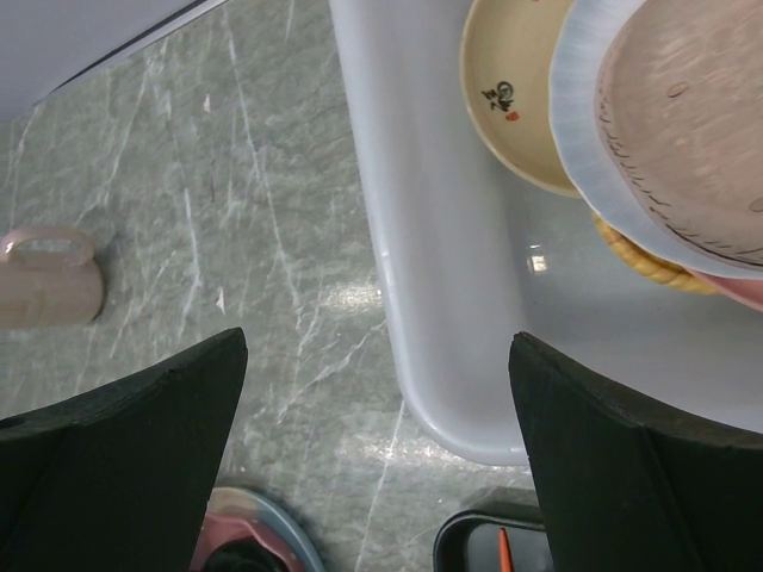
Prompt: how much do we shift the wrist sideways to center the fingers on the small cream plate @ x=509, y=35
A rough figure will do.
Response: 3 in right to line up with the small cream plate @ x=509, y=35.

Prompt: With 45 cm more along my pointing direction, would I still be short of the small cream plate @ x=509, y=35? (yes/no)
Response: no

